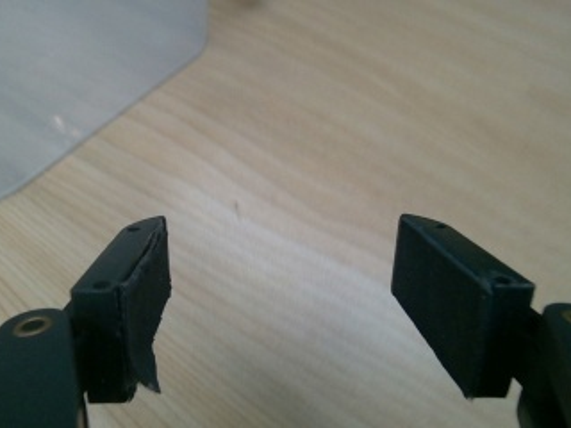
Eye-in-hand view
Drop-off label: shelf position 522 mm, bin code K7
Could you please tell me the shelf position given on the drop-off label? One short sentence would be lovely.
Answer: The shelf position on the label is 522 mm.
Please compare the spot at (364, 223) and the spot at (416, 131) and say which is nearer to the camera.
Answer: Pretty sure it's the spot at (364, 223).
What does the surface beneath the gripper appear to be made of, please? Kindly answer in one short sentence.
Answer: It appears to be made of light wood or a wood-look material.
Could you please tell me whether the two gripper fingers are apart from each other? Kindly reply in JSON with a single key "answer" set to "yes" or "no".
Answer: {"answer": "yes"}
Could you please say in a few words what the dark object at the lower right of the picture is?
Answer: A black gripper finger
